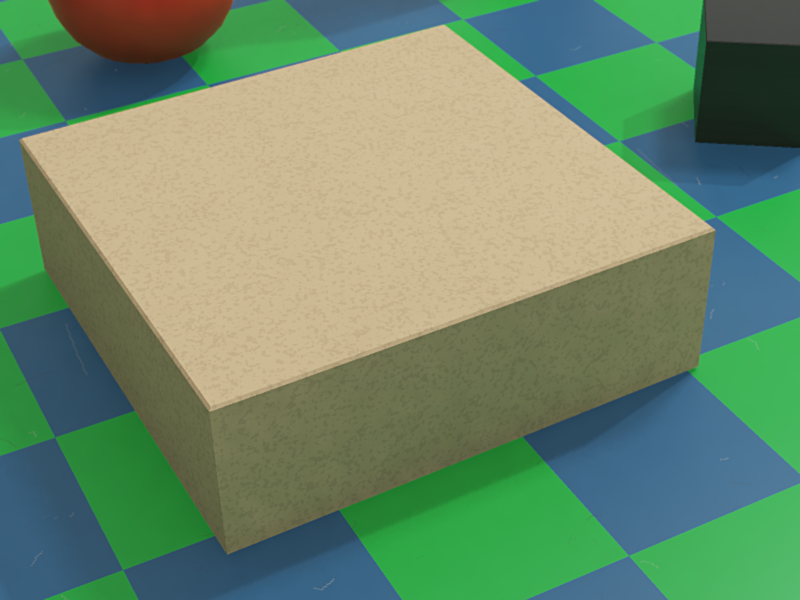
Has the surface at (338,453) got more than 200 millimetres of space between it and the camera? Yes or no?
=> yes
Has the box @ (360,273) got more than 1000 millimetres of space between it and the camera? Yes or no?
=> no
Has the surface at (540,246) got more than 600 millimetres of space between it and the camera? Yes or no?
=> no
